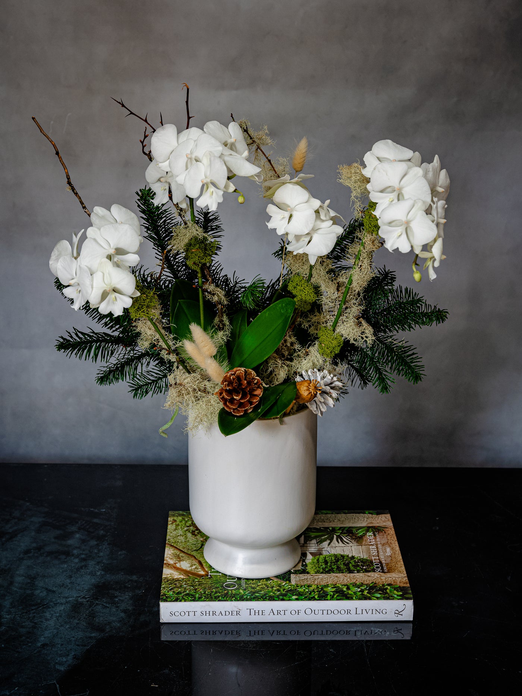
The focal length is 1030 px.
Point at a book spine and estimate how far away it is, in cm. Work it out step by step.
Pixel: (287, 612)
Endpoints: (159, 614), (412, 610)
Size in the image = √((412 − 159)² + (614 − 610)²) = 253 px
True size ≈ 29.5 cm
Distance from the camera = focal length × true size ÷ size in the image = 1030 × 29.5 ÷ 253 = 120.1 cm
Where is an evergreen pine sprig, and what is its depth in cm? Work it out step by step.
Pixel: (93, 345)
Endpoints: (56, 344), (133, 346)
Size in the image = √((133 − 56)² + (346 − 344)²) = 77 px
True size ≈ 9.2 cm
Distance from the camera = focal length × true size ÷ size in the image = 1030 × 9.2 ÷ 77 = 123.1 cm
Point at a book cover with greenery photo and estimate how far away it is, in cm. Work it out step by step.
Pixel: (300, 594)
Endpoints: (162, 583), (402, 569)
Size in the image = √((402 − 162)² + (583 − 569)²) = 240 px
True size ≈ 28.7 cm
Distance from the camera = focal length × true size ÷ size in the image = 1030 × 28.7 ÷ 240 = 123.2 cm
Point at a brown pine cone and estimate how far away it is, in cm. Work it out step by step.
Pixel: (240, 390)
Endpoints: (234, 415), (246, 367)
Size in the image = √((246 − 234)² + (415 − 367)²) = 49 px
True size ≈ 5.3 cm
Distance from the camera = focal length × true size ÷ size in the image = 1030 × 5.3 ÷ 49 = 111.4 cm
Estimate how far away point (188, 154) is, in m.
1.062
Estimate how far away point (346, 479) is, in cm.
159.9
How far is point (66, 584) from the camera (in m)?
1.291
